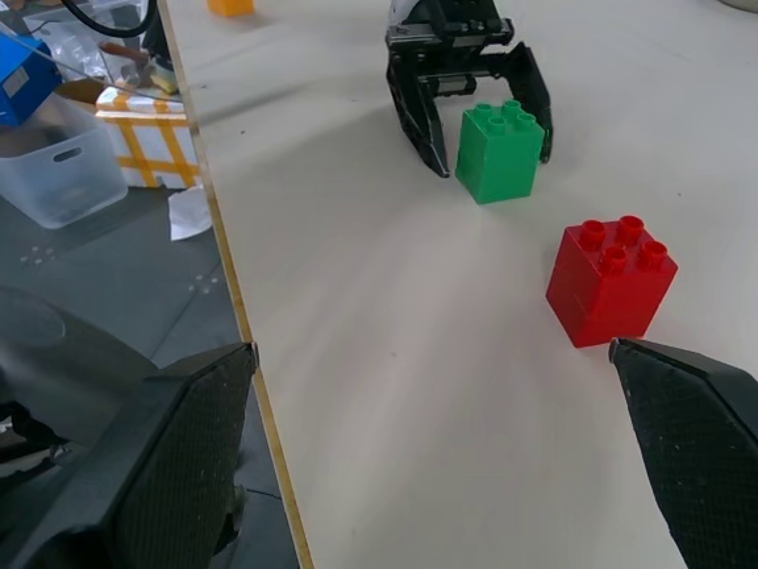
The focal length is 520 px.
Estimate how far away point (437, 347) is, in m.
0.206
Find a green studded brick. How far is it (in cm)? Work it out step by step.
Location: (502, 138)
Edges: (494, 201), (506, 101)
Size in the image = sqrt((506 - 494)^2 + (201 - 101)^2) = 101 px
Actual size ≈ 4.9 cm
Depth = focal length * actual size / size in the image = 520 * 4.9 / 101 = 25.2 cm
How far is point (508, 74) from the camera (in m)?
0.328
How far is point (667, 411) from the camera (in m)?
0.085
